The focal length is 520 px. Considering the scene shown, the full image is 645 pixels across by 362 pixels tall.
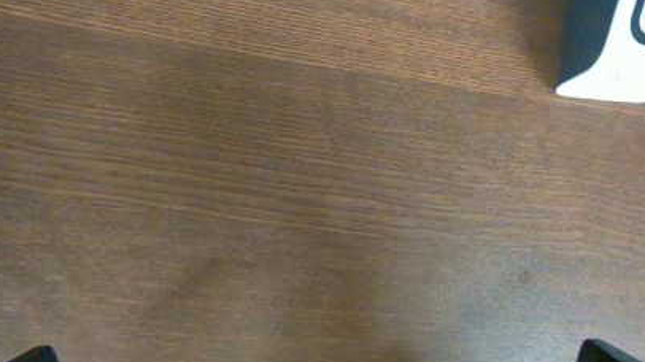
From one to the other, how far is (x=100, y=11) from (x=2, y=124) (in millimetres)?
87

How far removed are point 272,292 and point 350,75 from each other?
14.9cm

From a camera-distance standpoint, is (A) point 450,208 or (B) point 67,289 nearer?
(B) point 67,289

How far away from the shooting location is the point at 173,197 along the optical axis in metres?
0.32

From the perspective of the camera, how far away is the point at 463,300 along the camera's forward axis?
35.6cm

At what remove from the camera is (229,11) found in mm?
321

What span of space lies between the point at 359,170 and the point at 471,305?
0.12 m

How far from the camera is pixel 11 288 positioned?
30.1cm

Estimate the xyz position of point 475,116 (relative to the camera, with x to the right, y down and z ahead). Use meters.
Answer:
(0.105, -0.044, 0.355)

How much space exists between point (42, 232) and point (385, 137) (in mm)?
219

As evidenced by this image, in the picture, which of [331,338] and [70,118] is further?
[331,338]

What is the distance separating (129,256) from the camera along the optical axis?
31.3 centimetres

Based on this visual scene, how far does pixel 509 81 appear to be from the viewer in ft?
1.18

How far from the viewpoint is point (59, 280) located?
0.30 metres

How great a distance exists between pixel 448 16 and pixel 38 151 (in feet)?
0.90

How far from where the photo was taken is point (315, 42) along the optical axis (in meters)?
0.33

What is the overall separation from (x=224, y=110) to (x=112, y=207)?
0.09 meters

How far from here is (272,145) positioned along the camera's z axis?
0.33 metres

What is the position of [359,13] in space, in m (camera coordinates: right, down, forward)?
(0.024, -0.109, 0.337)

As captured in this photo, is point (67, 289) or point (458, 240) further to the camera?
point (458, 240)

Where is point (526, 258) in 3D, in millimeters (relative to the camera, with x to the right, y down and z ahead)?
(145, 55, 365)
